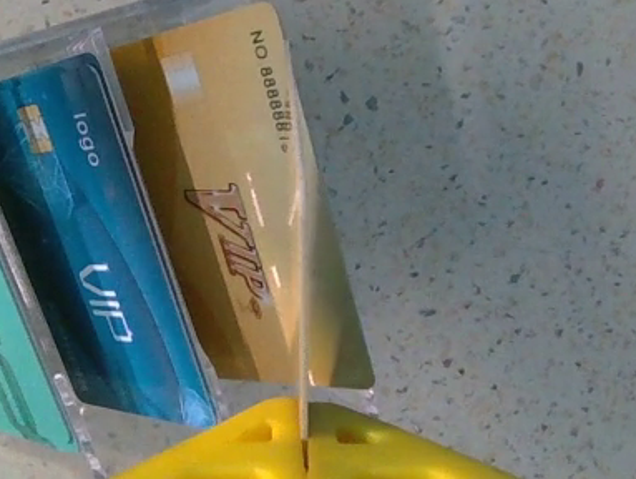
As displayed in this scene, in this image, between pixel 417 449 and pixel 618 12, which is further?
pixel 618 12

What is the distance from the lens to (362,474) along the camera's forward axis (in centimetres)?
7.2

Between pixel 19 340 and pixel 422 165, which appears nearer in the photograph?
pixel 19 340

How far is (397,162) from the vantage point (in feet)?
0.665

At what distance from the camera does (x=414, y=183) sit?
206 mm

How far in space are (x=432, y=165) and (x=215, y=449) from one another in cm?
14.6

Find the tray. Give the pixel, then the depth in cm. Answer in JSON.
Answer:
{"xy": [14, 54], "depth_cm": 13.0}

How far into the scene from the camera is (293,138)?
12.1cm

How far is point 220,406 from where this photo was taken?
0.495 ft

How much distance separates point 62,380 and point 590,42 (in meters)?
0.183

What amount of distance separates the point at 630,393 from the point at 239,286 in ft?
0.553

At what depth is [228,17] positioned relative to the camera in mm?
123

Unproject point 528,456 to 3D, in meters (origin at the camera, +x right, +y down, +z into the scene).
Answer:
(0.076, 0.078, 0.243)

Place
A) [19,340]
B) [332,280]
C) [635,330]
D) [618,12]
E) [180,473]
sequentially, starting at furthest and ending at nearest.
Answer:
[635,330], [618,12], [19,340], [332,280], [180,473]

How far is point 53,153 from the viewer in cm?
14.1

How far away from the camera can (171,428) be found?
211mm

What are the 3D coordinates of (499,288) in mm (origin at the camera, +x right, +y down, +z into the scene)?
(61, 16, 222)

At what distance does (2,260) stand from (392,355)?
12.8 cm
